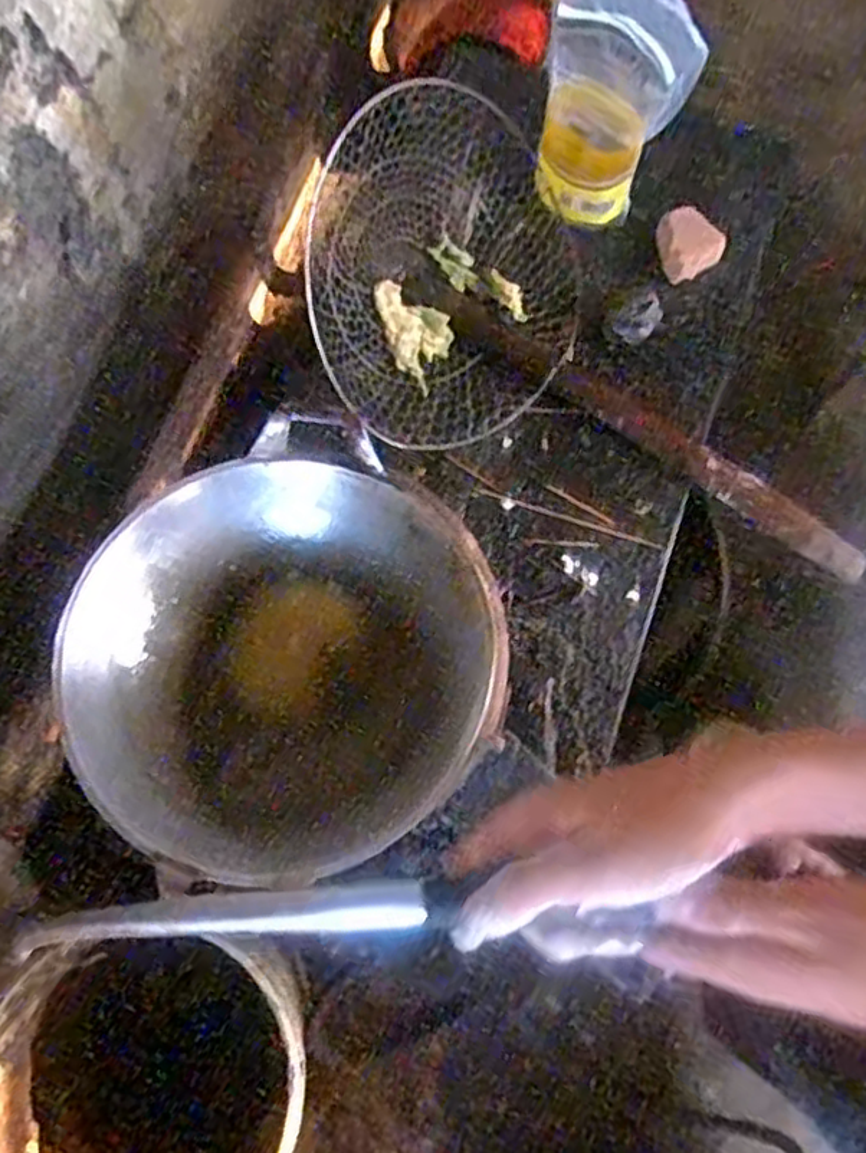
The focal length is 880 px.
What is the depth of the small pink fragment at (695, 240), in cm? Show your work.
Opposite edges: (688, 205), (688, 281)
Physical span ≈ 7.8 cm
Apparent span = 281 − 205 = 76 px
Distance from the camera = focal length × physical span ÷ apparent span = 880 × 7.8 ÷ 76 = 90.3 cm
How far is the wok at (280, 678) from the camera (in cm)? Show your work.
Opposite edges: (280, 413), (280, 887)
Physical span ≈ 33.6 cm
Apparent span = 887 − 413 = 474 px
Distance from the camera = focal length × physical span ÷ apparent span = 880 × 33.6 ÷ 474 = 62.4 cm
